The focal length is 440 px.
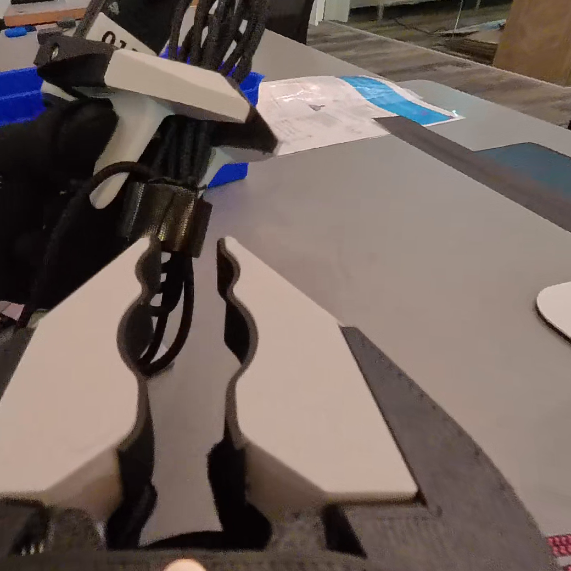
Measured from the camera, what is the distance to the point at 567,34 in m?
2.965

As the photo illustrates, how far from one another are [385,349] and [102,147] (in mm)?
207

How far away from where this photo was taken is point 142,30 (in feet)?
0.782

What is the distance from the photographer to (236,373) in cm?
26.8

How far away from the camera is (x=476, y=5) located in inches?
208.16

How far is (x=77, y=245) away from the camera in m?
0.182

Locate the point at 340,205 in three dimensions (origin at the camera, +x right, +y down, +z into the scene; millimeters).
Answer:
(43, -76, 436)

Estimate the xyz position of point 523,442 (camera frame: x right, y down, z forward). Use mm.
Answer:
(112, 78, 253)

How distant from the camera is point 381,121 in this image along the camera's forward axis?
616mm

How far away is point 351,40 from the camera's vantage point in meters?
4.261

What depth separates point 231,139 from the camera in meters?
0.160

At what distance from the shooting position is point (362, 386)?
0.282ft

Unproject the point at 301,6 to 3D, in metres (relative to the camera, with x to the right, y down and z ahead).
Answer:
(0.027, -0.856, 1.388)
